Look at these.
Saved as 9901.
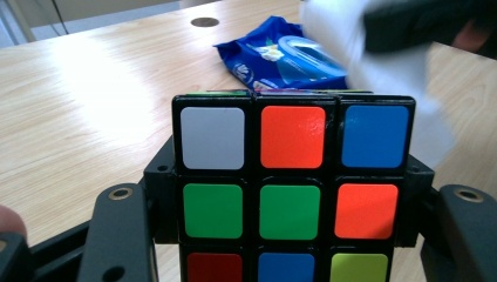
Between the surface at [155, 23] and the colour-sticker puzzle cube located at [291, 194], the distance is 45.8 cm.
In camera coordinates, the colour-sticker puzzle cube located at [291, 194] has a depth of 7.0 cm.
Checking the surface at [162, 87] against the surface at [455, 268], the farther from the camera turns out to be the surface at [162, 87].
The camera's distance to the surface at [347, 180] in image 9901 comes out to 6.9 cm.
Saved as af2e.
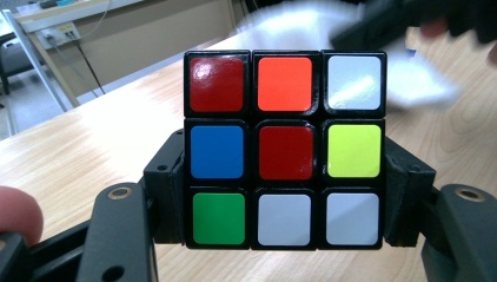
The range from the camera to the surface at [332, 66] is 7.9 cm.
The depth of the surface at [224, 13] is 173.4 cm.
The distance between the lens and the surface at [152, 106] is 37.4 cm.
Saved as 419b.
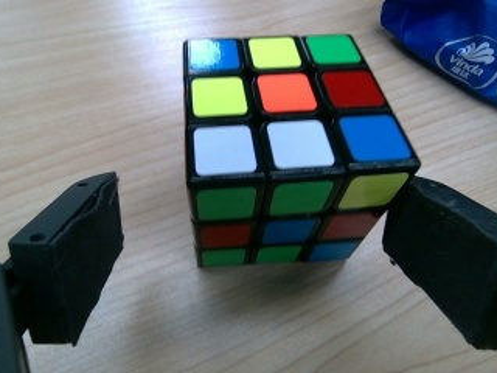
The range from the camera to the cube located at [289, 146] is 7.5 cm.
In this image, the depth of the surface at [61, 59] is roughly 18.4 cm.
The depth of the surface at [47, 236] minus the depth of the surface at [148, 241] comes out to -6.6 cm.
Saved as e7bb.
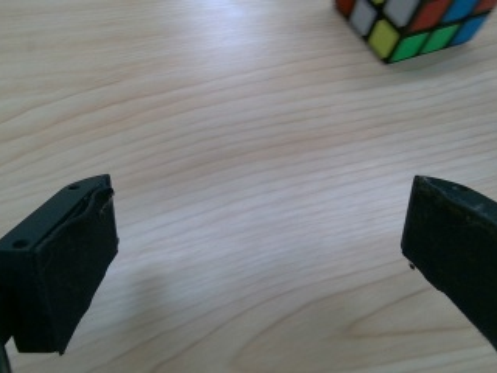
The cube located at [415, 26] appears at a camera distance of 16.5 cm.
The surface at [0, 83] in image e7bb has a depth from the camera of 15.7 cm.
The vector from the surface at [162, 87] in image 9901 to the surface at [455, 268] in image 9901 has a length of 28.9 cm.
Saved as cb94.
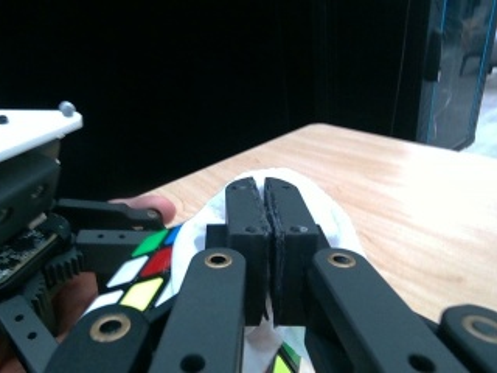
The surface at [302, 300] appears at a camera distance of 7.7 cm.
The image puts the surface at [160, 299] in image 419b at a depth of 11.6 cm.
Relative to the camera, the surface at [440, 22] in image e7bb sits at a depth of 17.0 cm.
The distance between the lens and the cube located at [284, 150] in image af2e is 8.0 cm.
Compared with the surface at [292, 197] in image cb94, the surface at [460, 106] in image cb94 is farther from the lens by 154.6 cm.
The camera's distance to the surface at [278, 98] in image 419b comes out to 8.2 cm.
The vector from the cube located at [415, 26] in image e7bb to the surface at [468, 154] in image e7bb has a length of 6.5 cm.
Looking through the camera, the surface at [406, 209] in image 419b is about 8.8 cm away.
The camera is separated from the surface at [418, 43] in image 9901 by 14.5 cm.
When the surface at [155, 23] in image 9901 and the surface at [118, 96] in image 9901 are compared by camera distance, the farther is the surface at [155, 23] in image 9901.
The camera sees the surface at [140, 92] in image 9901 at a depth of 28.1 cm.
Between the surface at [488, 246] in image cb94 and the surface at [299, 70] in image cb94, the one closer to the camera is the surface at [488, 246] in image cb94.
